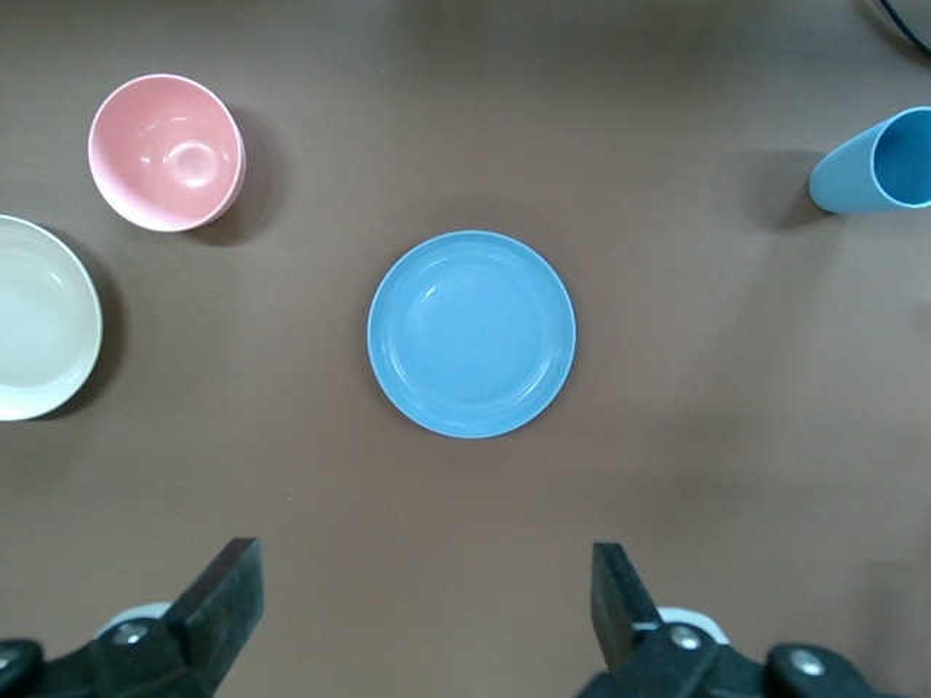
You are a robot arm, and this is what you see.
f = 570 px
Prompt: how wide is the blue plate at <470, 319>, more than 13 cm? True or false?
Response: True.

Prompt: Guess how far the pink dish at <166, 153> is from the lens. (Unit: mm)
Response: 529 mm.

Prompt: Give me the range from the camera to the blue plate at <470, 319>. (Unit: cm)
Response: 55.7 cm.

